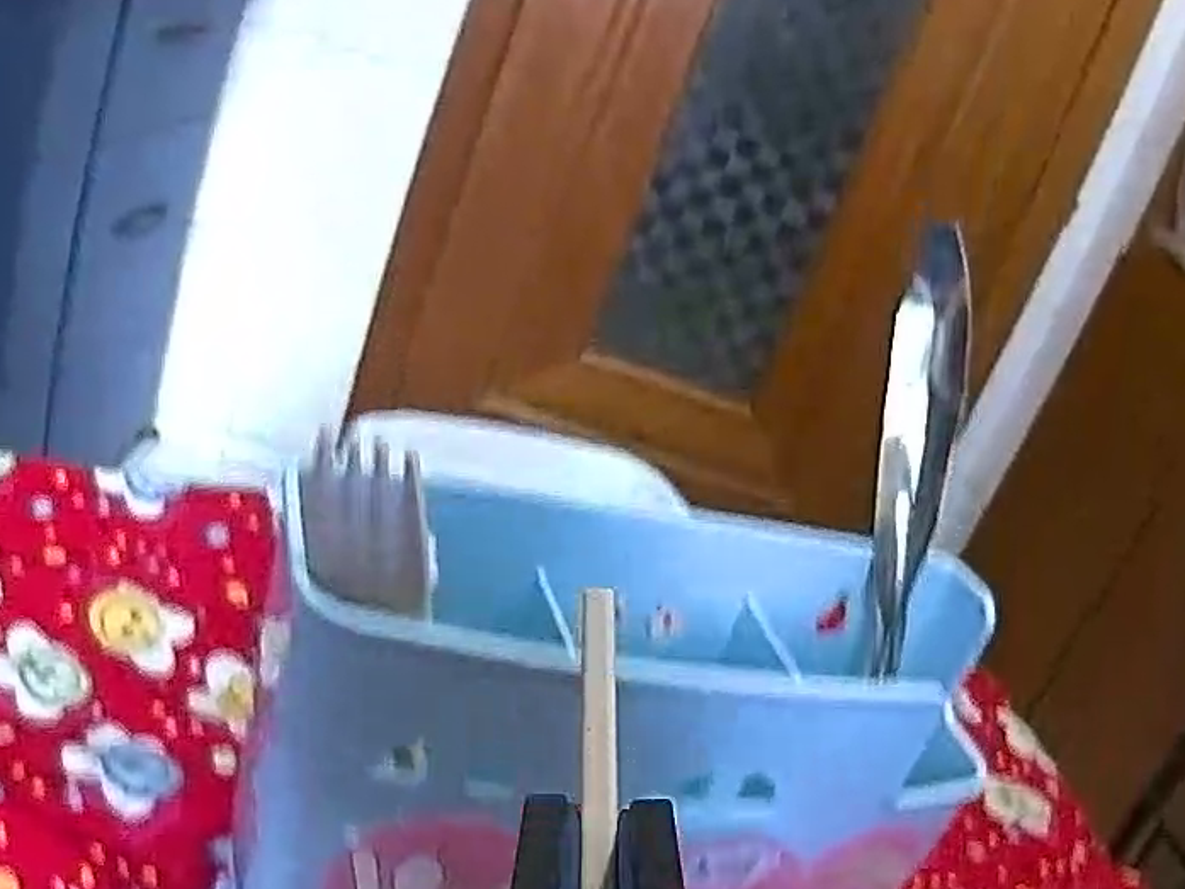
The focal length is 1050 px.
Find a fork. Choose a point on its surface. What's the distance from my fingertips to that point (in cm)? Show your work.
Where the fingertips would meet: pixel (607, 829), depth: about 13.1 cm
Fork: pixel (368, 519), depth: about 22.7 cm
Ahead = object depth - fingertip depth = 22.7 - 13.1 = 9.6 cm
Right of the fingertips: about -5.3 cm
Down from the fingertips: about -4.3 cm
Total distance = sqrt(ahead^2 + right^2 + down^2) = sqrt(9.6^2 + (-5.3)^2 + (-4.3)^2) = 11.8 cm
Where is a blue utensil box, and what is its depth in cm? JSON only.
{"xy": [424, 803], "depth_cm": 20.7}
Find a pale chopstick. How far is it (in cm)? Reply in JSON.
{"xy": [601, 682], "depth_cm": 14.0}
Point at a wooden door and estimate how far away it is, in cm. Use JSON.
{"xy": [801, 38], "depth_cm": 125.5}
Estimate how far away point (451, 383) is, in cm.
149.1
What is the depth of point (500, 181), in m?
1.35
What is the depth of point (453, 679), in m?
0.19
